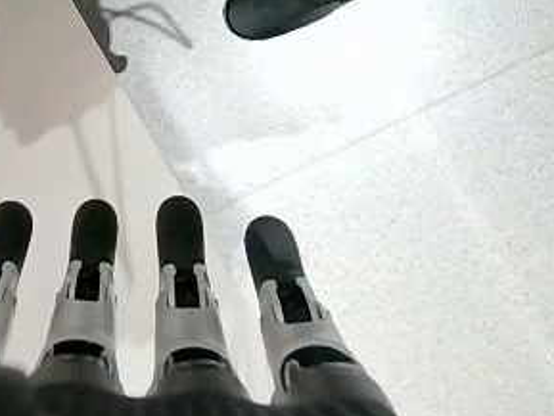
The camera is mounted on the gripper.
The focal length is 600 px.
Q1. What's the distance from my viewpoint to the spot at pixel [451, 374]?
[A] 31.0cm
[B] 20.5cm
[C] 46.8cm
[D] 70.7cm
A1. D

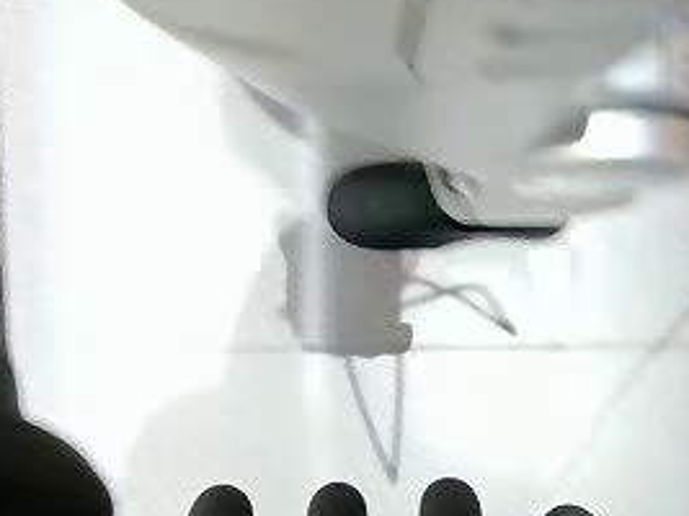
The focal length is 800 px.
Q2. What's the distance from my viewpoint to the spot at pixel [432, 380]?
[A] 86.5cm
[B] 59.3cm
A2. B

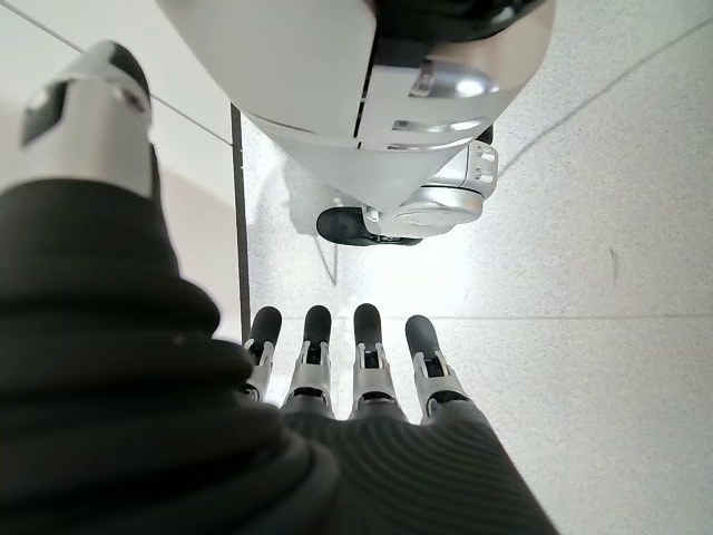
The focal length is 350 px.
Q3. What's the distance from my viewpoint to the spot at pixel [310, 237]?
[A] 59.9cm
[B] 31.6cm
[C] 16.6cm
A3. A

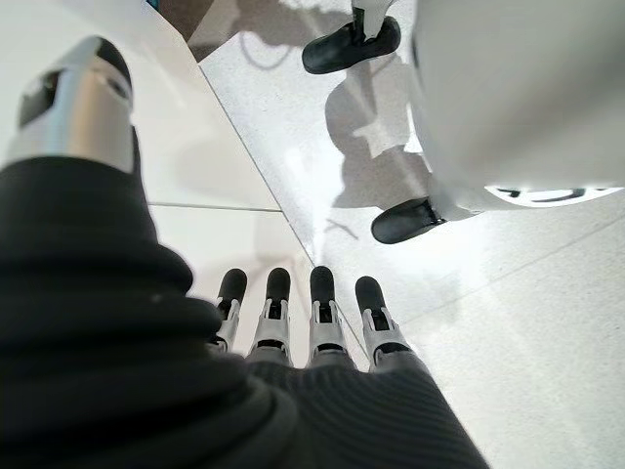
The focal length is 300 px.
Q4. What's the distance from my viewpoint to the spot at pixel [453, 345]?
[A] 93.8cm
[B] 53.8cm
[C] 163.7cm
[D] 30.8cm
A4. B

